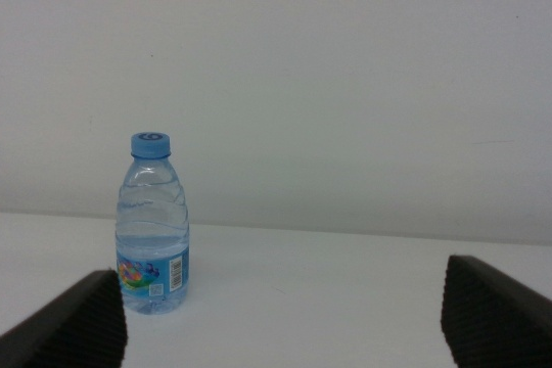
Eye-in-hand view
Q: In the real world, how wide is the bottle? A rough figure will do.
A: ~7 cm
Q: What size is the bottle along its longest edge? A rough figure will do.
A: ~17 cm
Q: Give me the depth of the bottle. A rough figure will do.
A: ~42 cm
